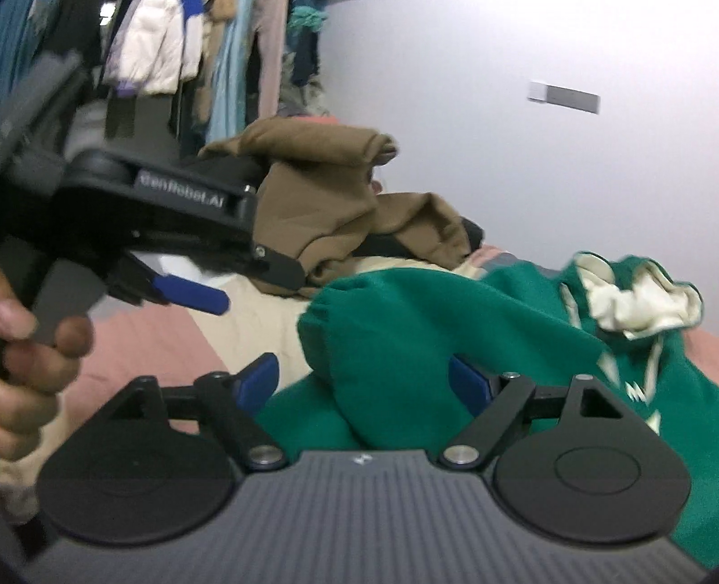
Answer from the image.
Prompt: In this picture, how far from the camera is pixel [545, 251] (meters)? Just the number.
Response: 1.40

Prompt: which one closer to camera, pixel [143, 485] or pixel [605, 116]?
Response: pixel [143, 485]

Prompt: Depth reading at pixel [423, 85] (meters)? Just the number.
Response: 1.51

Prompt: Camera-to-pixel [397, 138] range (meters)? Just the number.
Response: 1.72

Prompt: Estimate depth: pixel [404, 126]. [meters] Just the number.
Response: 1.67

Prompt: How far from pixel [423, 85] is pixel [143, 485] (meters)? Just the number.
Response: 1.90

